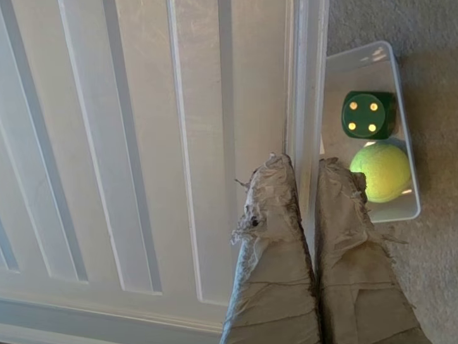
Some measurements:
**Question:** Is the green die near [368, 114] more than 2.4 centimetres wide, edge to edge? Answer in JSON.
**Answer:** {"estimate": true}

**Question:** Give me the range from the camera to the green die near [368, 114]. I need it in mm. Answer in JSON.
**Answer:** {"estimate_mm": 438}

